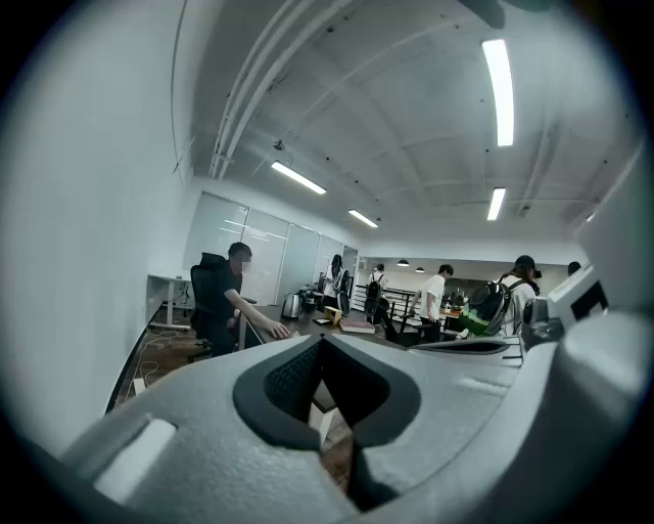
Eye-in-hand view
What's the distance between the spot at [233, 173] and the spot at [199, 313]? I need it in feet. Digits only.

10.2

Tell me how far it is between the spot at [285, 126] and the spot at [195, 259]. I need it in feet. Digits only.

10.2

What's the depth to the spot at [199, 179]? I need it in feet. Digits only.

7.9

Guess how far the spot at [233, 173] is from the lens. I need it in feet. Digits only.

9.4

